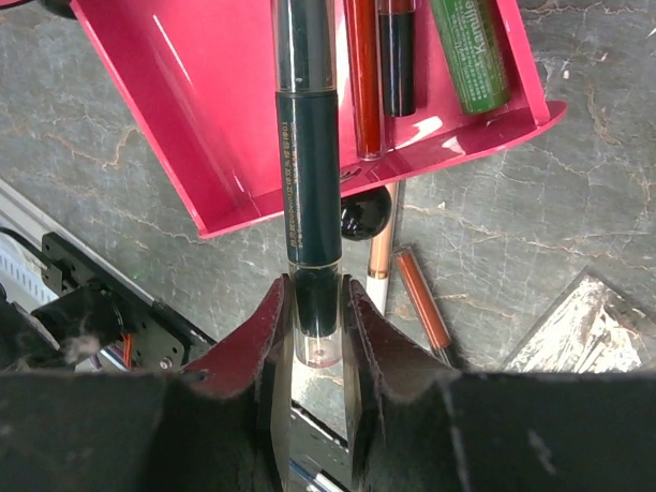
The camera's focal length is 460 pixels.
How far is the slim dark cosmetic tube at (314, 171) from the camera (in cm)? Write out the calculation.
Actual span: about 1.6 cm
Edges: (281, 173), (339, 171)
Span in pixels = sqrt((339 - 281)^2 + (173 - 171)^2) = 58 px
Distance from the camera = focal length * actual span / span in pixels = 460 * 1.6 / 58 = 12.7 cm
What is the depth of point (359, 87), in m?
0.189
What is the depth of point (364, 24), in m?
0.177
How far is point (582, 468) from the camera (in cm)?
3.0
